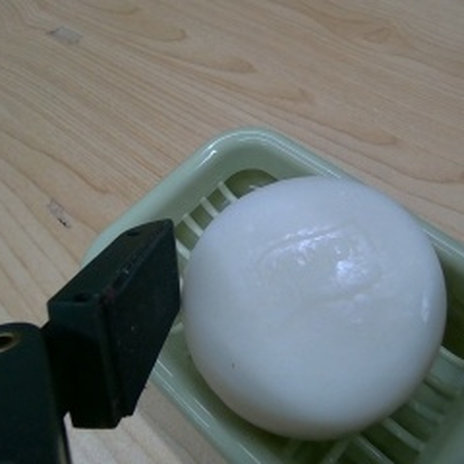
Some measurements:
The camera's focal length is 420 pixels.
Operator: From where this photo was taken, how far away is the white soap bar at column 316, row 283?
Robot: Approx. 91 mm
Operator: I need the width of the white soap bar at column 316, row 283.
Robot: Approx. 58 mm
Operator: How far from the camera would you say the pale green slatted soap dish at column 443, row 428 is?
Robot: Approx. 106 mm
